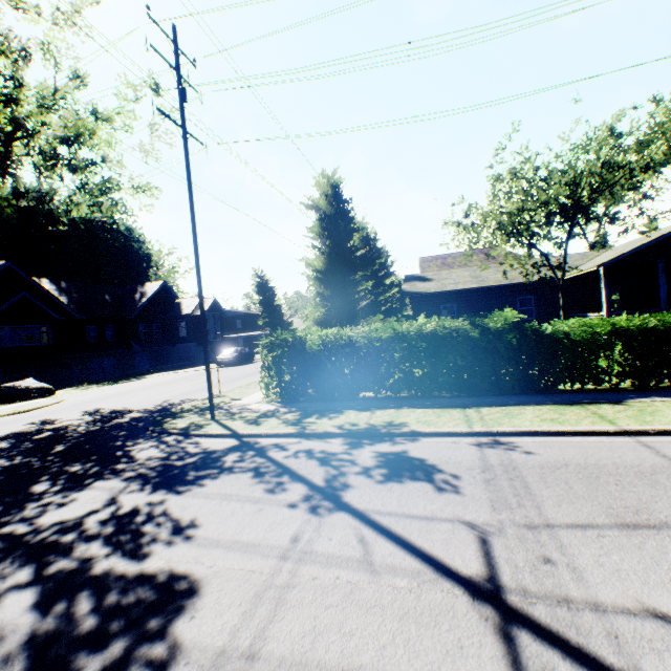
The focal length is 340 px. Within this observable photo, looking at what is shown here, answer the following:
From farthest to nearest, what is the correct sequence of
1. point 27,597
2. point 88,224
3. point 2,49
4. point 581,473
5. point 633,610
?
point 88,224
point 2,49
point 581,473
point 27,597
point 633,610

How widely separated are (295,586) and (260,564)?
0.56m

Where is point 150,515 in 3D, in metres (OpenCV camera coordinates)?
(-2.75, 2.67, 4.98)

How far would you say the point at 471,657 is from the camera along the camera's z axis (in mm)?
2459

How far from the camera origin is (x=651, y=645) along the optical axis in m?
2.43

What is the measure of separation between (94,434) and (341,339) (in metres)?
8.05

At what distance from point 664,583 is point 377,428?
526cm

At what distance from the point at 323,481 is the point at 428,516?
1888mm

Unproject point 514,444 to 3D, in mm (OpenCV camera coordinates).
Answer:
(3445, 2091, 6465)

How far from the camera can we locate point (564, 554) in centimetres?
342

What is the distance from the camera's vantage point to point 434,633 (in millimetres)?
2674

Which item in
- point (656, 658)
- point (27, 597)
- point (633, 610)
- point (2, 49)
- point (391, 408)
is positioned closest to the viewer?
point (656, 658)

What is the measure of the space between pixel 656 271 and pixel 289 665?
2830cm

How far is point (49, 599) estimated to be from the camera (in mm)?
3443

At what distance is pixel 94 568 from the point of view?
3861 millimetres

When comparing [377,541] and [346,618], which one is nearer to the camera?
[346,618]

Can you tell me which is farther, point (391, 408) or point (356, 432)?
point (391, 408)

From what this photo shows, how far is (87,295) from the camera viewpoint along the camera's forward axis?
3600cm

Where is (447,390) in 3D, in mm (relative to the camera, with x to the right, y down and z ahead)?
(3840, 1893, 11539)

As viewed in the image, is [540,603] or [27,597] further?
[27,597]

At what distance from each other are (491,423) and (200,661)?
6.66 m

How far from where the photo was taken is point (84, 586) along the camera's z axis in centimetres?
358

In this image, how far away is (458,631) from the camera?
105 inches
